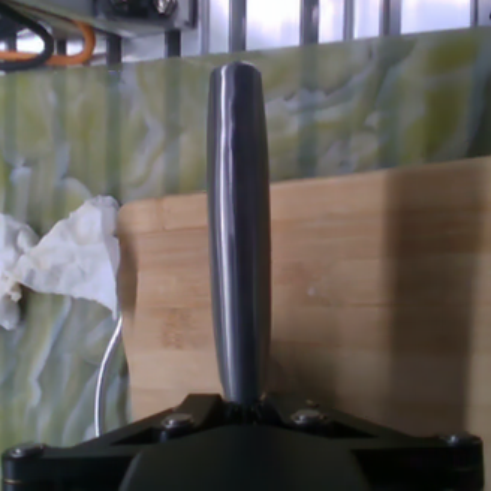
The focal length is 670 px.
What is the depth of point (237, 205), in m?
0.152
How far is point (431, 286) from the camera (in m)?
0.279
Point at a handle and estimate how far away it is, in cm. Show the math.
Pixel: (238, 169)
Edges: (235, 63), (243, 404)
Apparent size = √((243 - 235)² + (404 - 63)²) = 341 px
True size ≈ 7.8 cm
Depth = focal length · true size / apparent size = 670 · 7.8 / 341 = 15.3 cm
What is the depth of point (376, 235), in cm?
29.0
